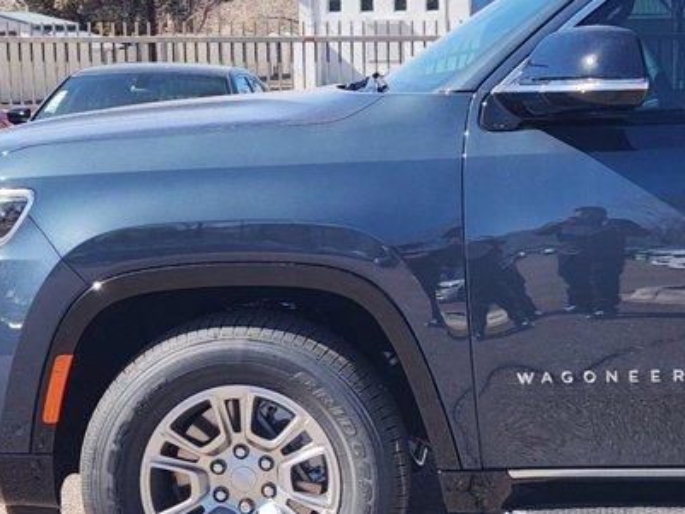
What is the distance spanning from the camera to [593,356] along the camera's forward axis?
3.08 metres

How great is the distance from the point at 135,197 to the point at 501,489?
1.32m

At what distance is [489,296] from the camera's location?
309 cm

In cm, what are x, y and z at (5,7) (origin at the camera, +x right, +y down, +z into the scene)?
(-1521, -1130, 5261)

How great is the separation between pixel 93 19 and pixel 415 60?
46.4 meters

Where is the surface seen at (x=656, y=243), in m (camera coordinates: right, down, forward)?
(0.85, -0.04, 3.05)

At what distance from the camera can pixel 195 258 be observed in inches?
126

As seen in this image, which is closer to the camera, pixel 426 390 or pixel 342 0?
pixel 426 390

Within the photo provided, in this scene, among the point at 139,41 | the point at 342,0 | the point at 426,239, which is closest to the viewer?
the point at 426,239

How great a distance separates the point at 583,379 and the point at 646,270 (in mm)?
345

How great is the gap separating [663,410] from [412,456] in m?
0.78

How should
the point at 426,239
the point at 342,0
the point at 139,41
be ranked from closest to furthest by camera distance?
the point at 426,239, the point at 139,41, the point at 342,0

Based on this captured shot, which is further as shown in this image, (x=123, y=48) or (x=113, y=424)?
(x=123, y=48)

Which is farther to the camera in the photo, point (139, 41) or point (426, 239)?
point (139, 41)

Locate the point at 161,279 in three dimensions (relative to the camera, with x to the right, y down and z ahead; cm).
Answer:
(-50, 6, 322)

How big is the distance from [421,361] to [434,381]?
70 mm

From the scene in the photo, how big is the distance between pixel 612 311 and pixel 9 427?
1.74 meters

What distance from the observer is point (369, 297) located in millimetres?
3143

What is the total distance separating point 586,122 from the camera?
3134mm

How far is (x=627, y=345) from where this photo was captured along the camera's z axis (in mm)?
3065

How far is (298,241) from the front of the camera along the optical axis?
3.14m

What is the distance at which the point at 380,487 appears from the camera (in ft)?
10.7

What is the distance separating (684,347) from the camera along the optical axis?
3050mm
